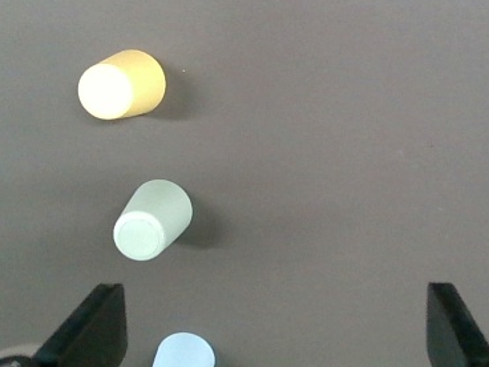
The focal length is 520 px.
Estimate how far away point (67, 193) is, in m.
0.63
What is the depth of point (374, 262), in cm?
64.0
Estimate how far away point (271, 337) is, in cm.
66.2
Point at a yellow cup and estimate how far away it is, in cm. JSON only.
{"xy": [124, 85], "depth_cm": 51.8}
